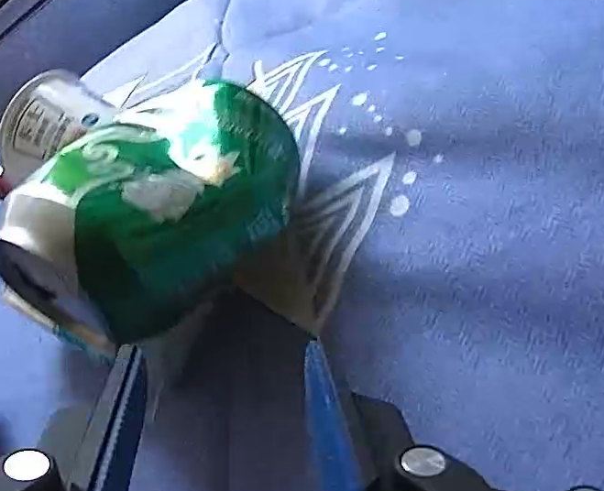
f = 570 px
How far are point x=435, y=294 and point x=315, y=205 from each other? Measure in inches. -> 2.5 in
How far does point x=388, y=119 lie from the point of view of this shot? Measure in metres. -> 0.211 m
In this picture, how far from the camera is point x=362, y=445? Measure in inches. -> 3.3 in
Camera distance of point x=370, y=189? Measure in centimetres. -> 20.3 cm
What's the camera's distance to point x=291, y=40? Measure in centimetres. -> 28.4 cm
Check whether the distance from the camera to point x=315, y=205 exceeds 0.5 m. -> No
